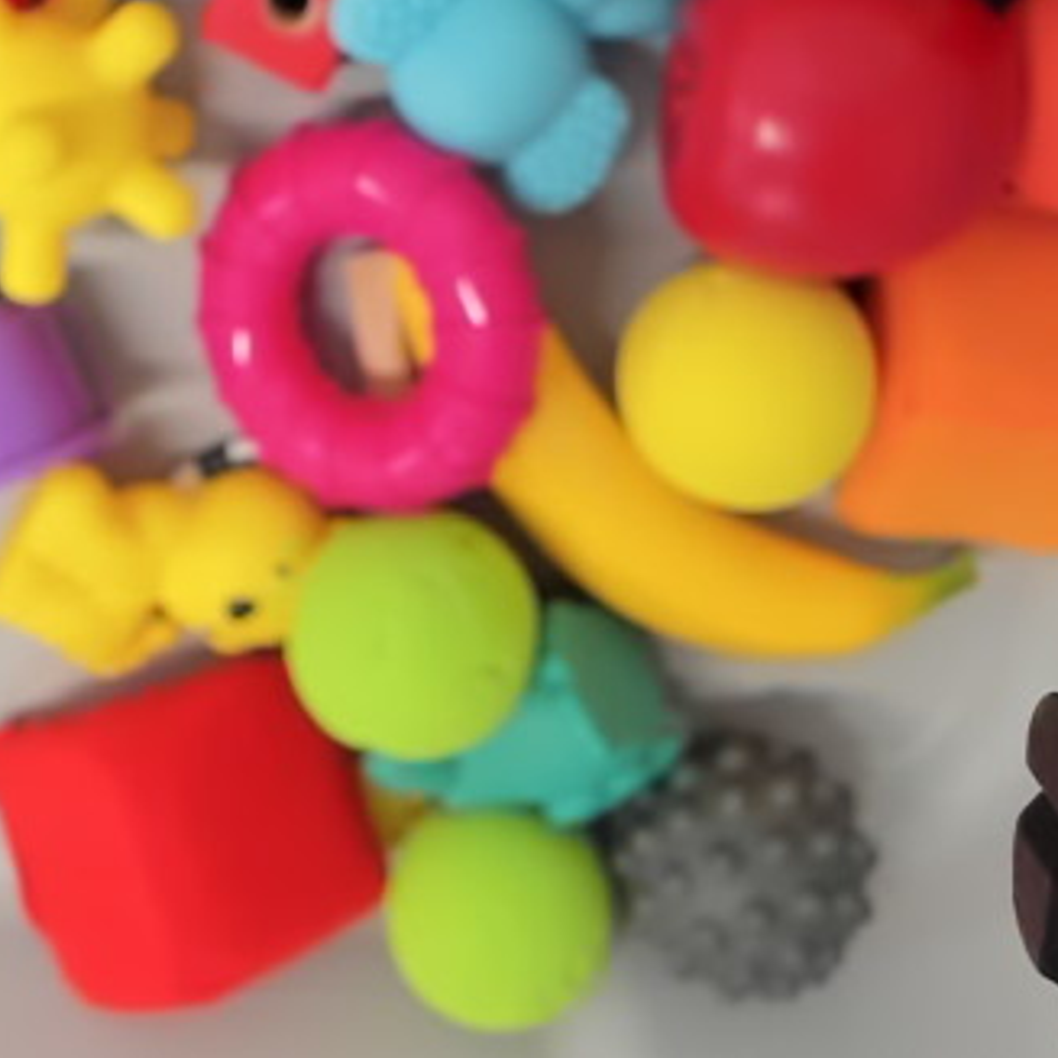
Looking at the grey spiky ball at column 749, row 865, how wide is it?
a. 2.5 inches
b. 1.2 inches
a

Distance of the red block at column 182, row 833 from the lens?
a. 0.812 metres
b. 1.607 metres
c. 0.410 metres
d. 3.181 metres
c

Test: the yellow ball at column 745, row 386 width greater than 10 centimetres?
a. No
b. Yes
a

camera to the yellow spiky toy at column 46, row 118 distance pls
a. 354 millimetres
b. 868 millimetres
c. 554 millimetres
a

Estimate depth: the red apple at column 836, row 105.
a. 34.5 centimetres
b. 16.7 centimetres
a

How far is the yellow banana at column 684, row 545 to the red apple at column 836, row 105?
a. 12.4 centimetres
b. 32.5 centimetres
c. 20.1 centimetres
a

